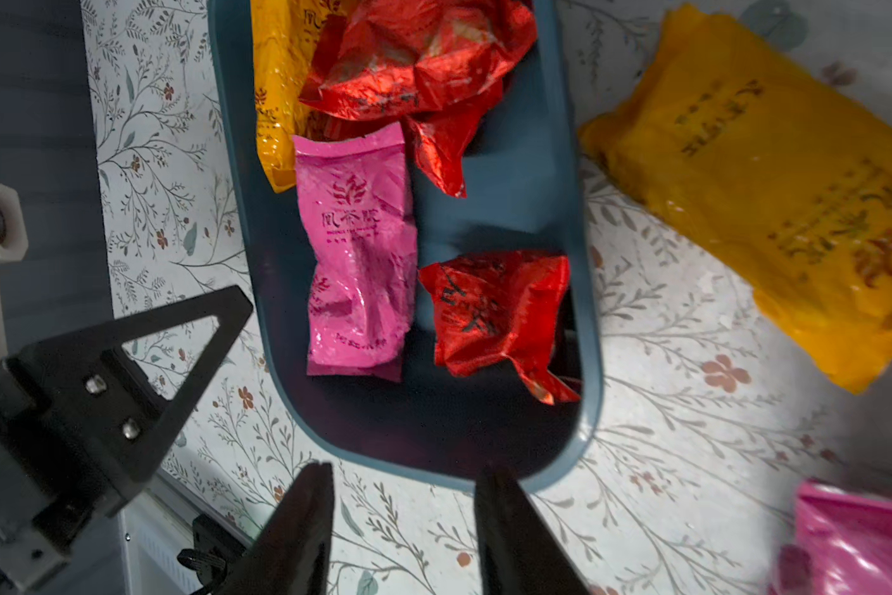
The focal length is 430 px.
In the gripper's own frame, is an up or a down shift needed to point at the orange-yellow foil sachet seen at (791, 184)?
Up.
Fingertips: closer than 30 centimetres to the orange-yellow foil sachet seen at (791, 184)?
Yes.
